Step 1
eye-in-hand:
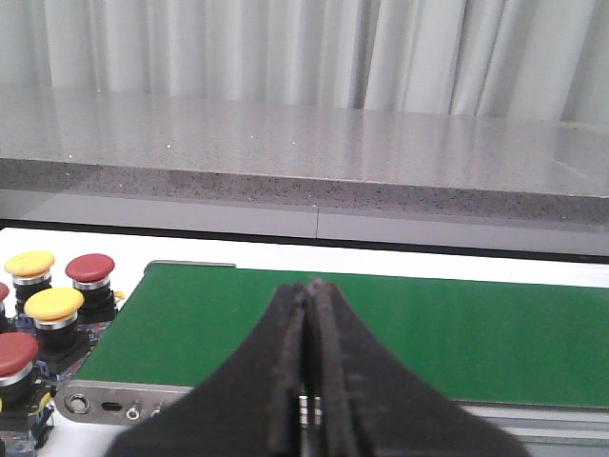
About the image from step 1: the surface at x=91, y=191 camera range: 611 mm
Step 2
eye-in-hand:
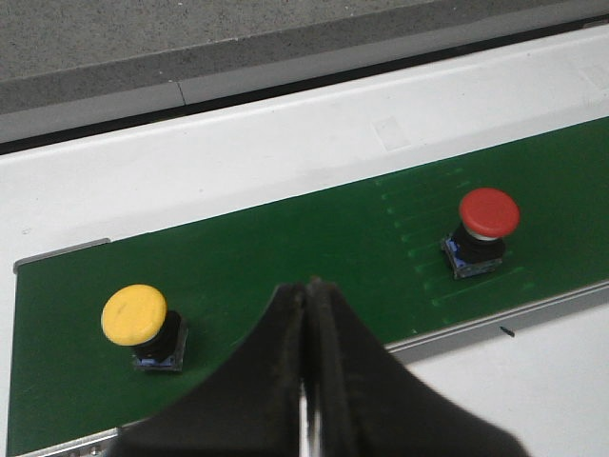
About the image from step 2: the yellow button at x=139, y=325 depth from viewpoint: 287 mm
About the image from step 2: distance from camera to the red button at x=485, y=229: 317 mm
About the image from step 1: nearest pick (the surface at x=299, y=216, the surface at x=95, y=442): the surface at x=95, y=442
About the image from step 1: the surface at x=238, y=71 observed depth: 1012 mm
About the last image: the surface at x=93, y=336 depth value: 350 mm
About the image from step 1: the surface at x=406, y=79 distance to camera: 1032 mm
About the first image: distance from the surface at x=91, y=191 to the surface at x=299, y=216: 273 mm
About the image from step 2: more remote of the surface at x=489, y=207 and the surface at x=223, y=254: the surface at x=223, y=254
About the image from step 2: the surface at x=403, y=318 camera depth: 347 mm
